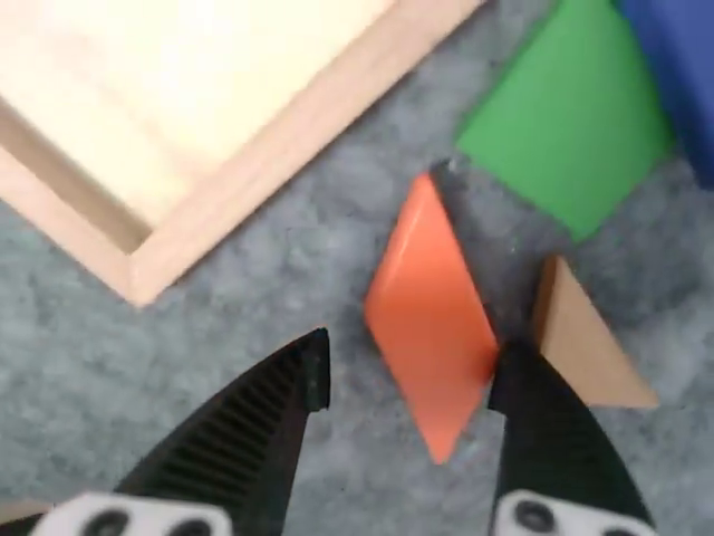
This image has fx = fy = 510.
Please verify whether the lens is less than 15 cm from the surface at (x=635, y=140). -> yep
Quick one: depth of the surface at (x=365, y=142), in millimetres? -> 109 mm
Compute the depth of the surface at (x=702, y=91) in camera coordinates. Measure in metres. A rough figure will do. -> 0.09 m
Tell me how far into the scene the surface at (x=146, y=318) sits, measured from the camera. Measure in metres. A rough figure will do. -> 0.13 m
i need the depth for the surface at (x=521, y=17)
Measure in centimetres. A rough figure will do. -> 10 cm
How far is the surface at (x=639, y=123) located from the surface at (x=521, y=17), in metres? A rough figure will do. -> 0.03 m
